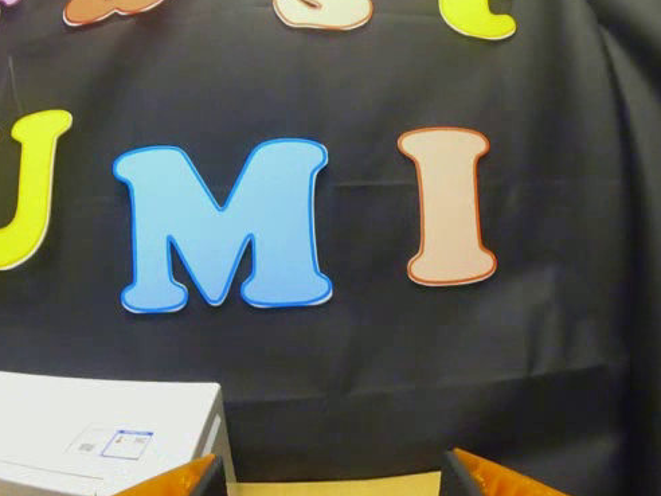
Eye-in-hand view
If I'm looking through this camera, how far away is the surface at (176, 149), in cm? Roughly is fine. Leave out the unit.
64
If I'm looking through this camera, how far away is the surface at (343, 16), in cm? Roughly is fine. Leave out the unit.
70
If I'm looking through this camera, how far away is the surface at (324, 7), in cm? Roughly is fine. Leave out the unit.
69
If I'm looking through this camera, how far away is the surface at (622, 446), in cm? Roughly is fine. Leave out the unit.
64
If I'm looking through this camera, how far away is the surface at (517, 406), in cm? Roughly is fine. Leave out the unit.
68
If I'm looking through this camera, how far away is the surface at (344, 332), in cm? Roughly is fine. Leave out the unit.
67
